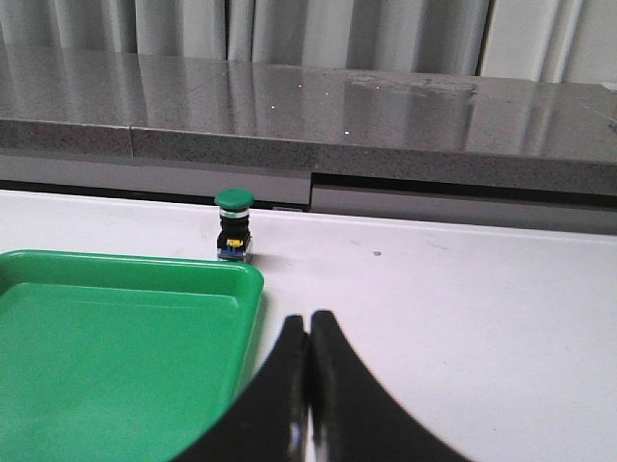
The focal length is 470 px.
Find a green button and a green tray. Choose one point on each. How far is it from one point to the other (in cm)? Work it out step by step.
Green button: at (229, 199), depth ≈ 45.5 cm
Green tray: at (125, 348), depth ≈ 37.6 cm
Offset in the image plane ≈ 14.0 cm
Depth offset = 45.5 - 37.6 = 7.9 cm
Total distance = √(offset in the image plane² + depth offset²) = √(14.0² + 7.9²) = 16.1 cm
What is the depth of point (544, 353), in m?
0.392
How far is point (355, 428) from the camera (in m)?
0.068
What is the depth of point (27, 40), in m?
1.154
